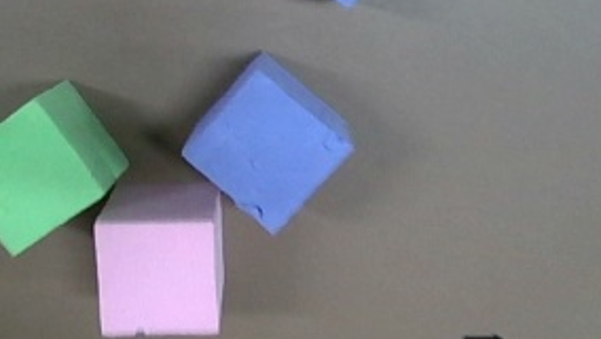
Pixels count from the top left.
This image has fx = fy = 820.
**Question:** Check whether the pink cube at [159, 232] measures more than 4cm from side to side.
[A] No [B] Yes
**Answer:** [B]

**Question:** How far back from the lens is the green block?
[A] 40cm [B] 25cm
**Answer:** [A]

